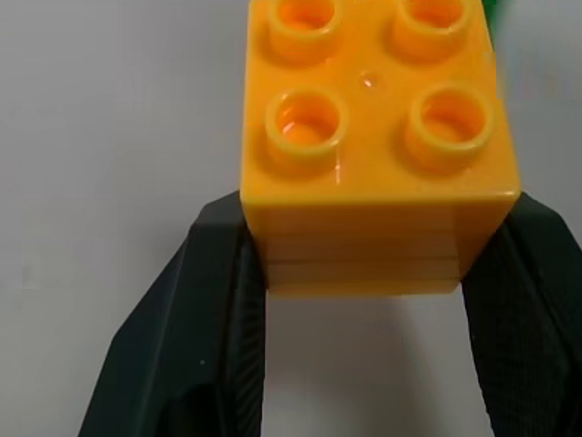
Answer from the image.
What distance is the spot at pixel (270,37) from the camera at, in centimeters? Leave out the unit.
8.5

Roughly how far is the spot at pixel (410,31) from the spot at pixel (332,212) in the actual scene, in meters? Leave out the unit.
0.028

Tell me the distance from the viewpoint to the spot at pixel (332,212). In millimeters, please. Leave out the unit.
75

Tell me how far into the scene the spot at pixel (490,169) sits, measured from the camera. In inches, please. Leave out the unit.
2.9

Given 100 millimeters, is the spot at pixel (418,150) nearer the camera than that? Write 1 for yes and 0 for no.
1

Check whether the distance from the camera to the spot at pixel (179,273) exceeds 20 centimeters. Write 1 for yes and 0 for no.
0

